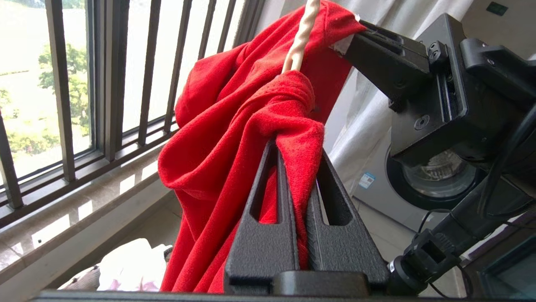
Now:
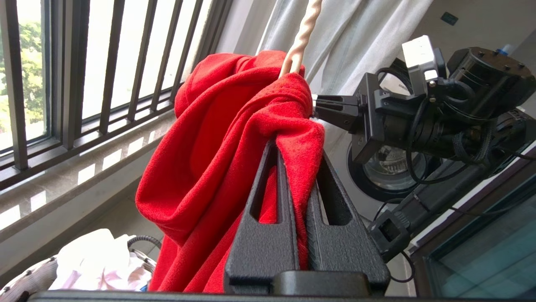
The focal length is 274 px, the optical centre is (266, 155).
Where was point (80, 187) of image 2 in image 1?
[121, 197]
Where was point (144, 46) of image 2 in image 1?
[178, 59]
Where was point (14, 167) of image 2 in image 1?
[64, 179]
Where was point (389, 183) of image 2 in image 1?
[433, 190]
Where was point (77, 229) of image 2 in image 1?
[118, 238]
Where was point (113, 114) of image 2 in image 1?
[150, 127]
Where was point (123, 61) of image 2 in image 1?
[159, 75]
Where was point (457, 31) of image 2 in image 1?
[507, 22]
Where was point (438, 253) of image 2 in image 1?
[495, 268]
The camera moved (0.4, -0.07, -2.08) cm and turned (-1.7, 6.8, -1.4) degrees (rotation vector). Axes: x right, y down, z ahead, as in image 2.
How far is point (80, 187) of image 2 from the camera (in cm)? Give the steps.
In image 1: (121, 197)
Lens distortion: small
Corrected for the turn = (121, 197) rotated by (1.7, -6.8, 1.4) degrees = (76, 187)
Parallax in x = 76 - 80 = -4 px, too small to triangulate
Estimated depth: about 81.9 cm
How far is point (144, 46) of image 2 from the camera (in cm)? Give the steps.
In image 1: (178, 59)
Lens distortion: small
Corrected for the turn = (178, 59) rotated by (1.7, -6.8, 1.4) degrees = (142, 42)
Parallax in y = 42 - 46 = -4 px, too small to triangulate
Estimated depth: about 87.0 cm
